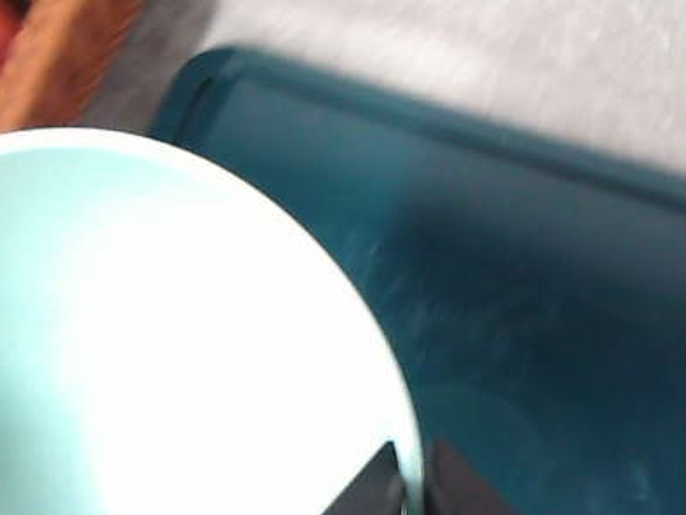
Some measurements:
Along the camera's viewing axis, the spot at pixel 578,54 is 11.6in out.
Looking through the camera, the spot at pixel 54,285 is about 6.4in away.
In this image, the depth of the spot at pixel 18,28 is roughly 12.5in.
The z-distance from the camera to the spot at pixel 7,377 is 6.7in.
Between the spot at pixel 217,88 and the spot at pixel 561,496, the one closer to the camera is the spot at pixel 561,496.
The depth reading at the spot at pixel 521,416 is 10.4in.
